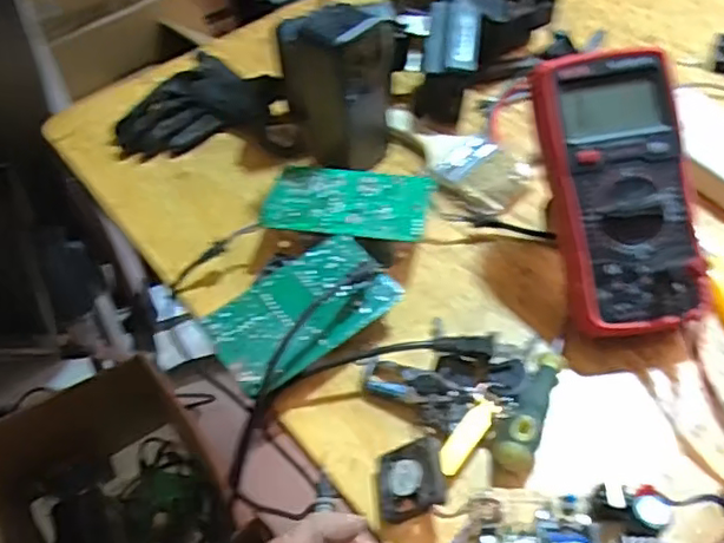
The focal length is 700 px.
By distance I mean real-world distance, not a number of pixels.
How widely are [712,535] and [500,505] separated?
0.113m

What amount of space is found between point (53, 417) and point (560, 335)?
725 mm

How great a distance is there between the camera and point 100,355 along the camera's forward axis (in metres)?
0.955

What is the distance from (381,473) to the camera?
413 mm

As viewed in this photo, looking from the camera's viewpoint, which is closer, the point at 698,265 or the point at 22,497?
the point at 698,265

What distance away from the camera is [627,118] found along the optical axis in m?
0.456

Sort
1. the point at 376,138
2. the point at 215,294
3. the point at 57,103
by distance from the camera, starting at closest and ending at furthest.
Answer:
1. the point at 215,294
2. the point at 376,138
3. the point at 57,103

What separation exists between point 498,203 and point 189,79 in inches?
12.82

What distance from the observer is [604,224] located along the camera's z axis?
444 millimetres

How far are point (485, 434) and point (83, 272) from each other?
64.5 cm

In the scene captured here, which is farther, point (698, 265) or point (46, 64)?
point (46, 64)

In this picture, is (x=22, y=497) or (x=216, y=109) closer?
(x=216, y=109)

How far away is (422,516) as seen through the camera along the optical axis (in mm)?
401

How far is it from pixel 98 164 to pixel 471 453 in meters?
0.427

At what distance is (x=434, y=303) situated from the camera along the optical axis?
0.500 metres

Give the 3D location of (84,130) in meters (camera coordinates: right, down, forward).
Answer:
(-0.266, -0.135, 0.674)

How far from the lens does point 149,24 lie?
1193 millimetres

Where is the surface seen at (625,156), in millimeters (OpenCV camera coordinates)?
(168, -73, 449)

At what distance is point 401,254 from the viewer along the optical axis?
1.763ft

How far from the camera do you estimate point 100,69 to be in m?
1.170

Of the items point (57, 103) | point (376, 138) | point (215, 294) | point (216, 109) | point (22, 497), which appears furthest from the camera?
point (22, 497)

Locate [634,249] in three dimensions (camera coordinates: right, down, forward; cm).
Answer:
(17.4, -1.4, 44.9)

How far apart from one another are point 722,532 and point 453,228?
274 millimetres
